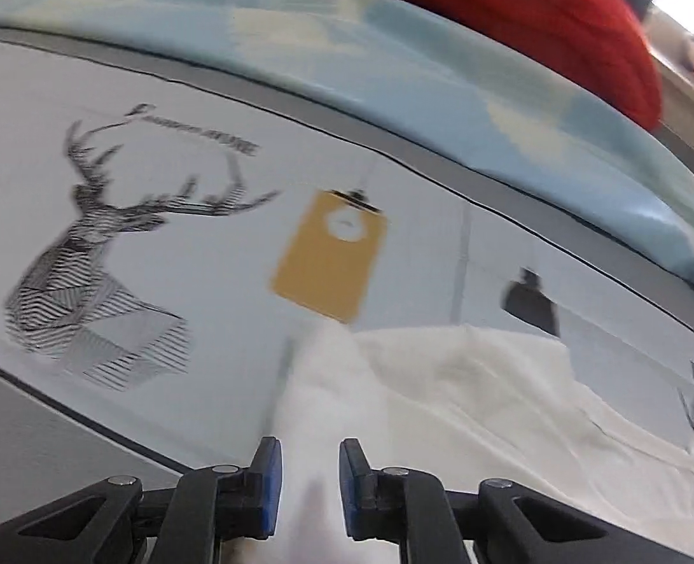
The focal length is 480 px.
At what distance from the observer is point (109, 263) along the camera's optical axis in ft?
0.857

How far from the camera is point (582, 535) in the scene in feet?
0.234

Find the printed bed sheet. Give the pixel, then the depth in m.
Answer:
[213, 119], 0.376 m

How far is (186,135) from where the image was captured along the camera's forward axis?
0.353 m

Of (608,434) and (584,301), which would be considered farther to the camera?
(584,301)

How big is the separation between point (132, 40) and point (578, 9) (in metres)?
0.529

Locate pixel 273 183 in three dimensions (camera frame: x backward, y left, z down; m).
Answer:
(-0.348, 0.054, -0.074)

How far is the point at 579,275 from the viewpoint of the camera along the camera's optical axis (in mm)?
413

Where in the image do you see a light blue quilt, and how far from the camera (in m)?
(390,68), 0.485 m

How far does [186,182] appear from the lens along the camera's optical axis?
0.322 m

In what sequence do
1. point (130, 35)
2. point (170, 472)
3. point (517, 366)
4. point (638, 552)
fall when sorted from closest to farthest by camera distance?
point (638, 552)
point (170, 472)
point (517, 366)
point (130, 35)

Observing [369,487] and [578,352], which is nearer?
[369,487]

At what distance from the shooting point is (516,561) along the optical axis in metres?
0.067

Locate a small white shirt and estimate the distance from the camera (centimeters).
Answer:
(486, 392), 28.1 centimeters

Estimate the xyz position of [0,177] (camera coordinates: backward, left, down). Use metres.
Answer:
(-0.273, 0.247, -0.085)

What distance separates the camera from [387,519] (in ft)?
0.313

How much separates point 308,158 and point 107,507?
0.337m

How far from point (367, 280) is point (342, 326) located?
63 millimetres

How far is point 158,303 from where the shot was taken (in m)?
0.256

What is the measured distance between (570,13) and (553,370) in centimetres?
47.5
